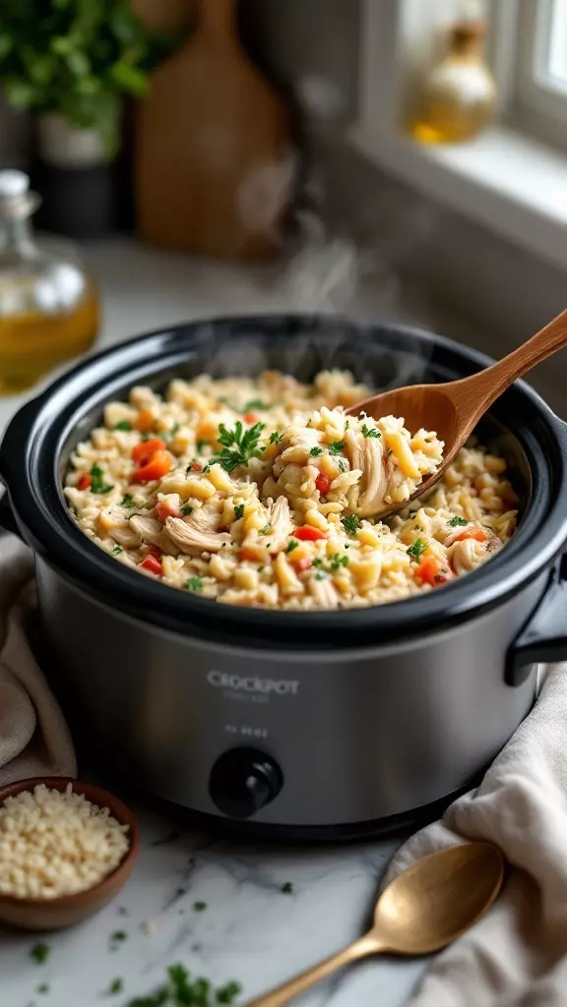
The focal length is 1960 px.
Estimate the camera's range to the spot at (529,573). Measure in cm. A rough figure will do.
104 centimeters

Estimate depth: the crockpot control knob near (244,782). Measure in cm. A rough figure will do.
105 centimeters

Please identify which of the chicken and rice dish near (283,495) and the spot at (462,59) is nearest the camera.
The chicken and rice dish near (283,495)

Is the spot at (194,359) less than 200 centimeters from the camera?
Yes

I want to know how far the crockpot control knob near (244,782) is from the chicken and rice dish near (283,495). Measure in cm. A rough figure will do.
18 centimeters

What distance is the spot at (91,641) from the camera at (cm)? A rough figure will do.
108 centimeters

